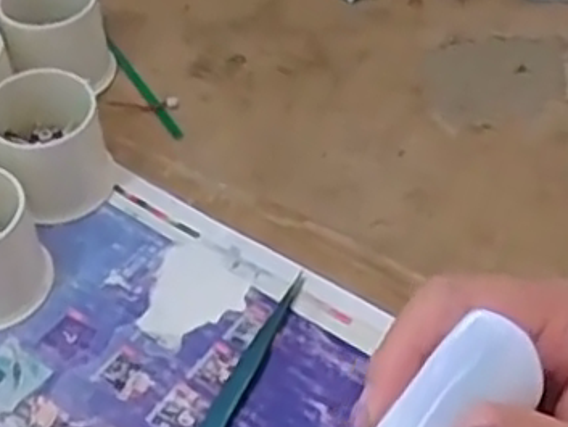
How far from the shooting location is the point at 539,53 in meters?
0.52

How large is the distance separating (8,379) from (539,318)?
23.1 cm

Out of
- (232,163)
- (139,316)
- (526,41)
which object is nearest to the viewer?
(139,316)

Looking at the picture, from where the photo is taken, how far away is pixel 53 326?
406 mm

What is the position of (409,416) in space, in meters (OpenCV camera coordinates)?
(0.030, 0.048, 0.230)

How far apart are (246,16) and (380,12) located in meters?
0.08

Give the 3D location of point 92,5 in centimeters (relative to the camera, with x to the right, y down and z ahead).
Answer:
(-9.8, -10.7, 48.7)

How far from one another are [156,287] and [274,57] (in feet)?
0.54

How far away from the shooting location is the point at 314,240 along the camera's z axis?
1.435 feet

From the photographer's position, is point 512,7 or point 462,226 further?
point 512,7

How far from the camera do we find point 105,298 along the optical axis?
16.40 inches

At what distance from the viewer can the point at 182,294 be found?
0.42 m

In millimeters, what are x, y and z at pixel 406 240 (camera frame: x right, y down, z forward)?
(55, 12, 432)

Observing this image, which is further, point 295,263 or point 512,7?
point 512,7

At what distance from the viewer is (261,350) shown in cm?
39.8

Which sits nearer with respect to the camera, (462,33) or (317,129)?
(317,129)

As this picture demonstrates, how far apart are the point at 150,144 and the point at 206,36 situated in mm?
90

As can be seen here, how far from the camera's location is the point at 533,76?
511mm

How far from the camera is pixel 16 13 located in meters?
0.48

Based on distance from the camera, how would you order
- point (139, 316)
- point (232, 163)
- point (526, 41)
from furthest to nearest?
point (526, 41) > point (232, 163) > point (139, 316)

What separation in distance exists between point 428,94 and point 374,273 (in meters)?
0.13

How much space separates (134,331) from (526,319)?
201mm

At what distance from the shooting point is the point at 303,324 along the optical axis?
15.93 inches
